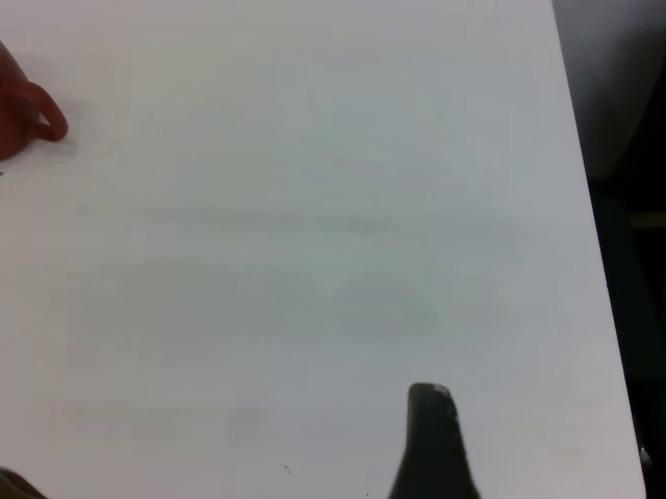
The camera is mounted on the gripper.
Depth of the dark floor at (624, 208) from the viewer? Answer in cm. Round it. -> 87
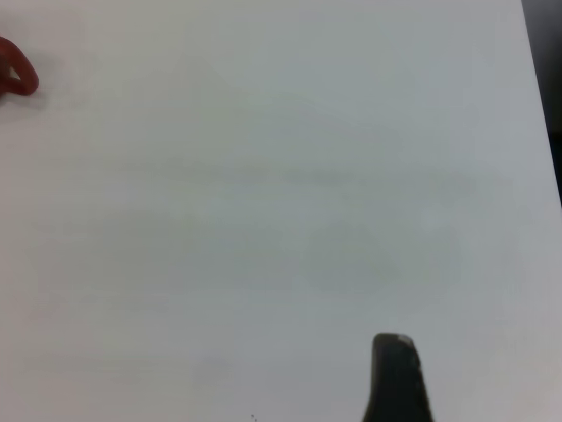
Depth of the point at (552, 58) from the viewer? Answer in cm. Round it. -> 112
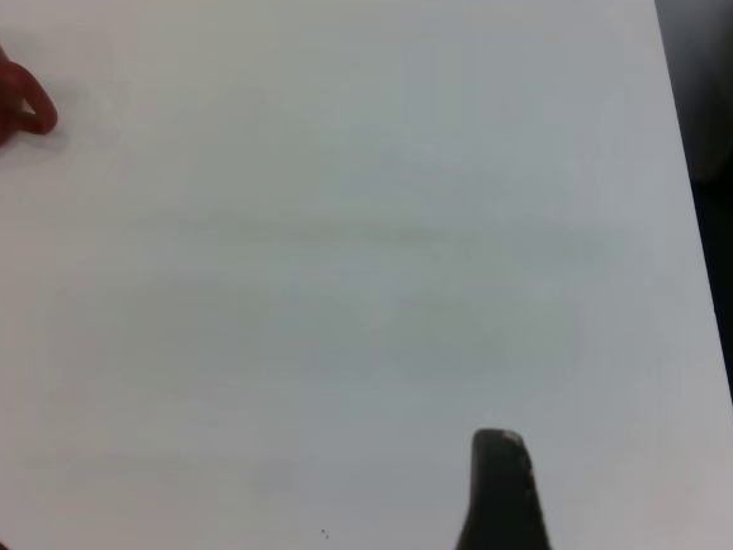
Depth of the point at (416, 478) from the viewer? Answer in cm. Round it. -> 46
